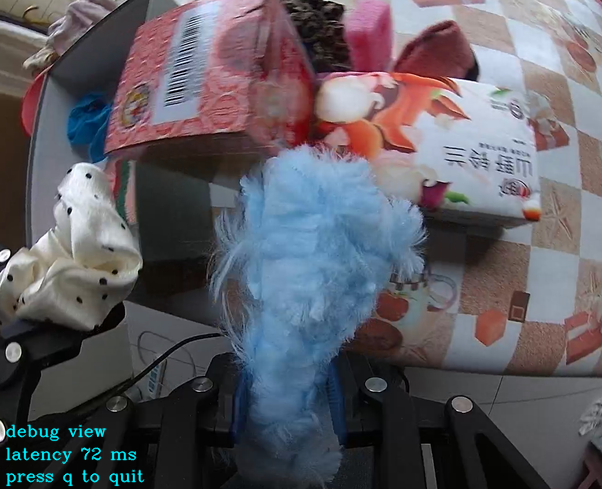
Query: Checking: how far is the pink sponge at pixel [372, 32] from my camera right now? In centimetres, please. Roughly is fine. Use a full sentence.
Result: Along the camera's viewing axis, the pink sponge at pixel [372, 32] is 15 centimetres out.
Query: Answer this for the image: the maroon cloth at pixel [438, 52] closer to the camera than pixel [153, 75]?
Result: No
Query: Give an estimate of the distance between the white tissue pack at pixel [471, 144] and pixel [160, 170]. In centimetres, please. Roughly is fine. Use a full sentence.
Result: The vector from the white tissue pack at pixel [471, 144] to pixel [160, 170] has a length of 21 centimetres.
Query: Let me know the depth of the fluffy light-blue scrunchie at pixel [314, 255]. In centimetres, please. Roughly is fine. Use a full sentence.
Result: The fluffy light-blue scrunchie at pixel [314, 255] is at a depth of 9 centimetres.
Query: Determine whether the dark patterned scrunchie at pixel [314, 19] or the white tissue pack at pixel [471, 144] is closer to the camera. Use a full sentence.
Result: Comparing the dark patterned scrunchie at pixel [314, 19] with the white tissue pack at pixel [471, 144], the nearer to the camera is the white tissue pack.
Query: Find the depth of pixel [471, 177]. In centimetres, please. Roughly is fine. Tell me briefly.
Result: The depth at pixel [471, 177] is 14 centimetres.
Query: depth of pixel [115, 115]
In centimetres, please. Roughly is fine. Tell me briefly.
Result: The camera sees pixel [115, 115] at a depth of 10 centimetres.
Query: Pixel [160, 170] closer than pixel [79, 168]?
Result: No
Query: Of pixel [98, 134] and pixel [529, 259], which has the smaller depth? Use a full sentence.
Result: Pixel [98, 134] and pixel [529, 259] differ in depth, and the closer of them is pixel [529, 259].
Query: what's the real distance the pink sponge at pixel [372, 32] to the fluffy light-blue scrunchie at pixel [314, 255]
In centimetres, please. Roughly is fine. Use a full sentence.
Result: The direct distance between the pink sponge at pixel [372, 32] and the fluffy light-blue scrunchie at pixel [314, 255] works out to 17 centimetres.
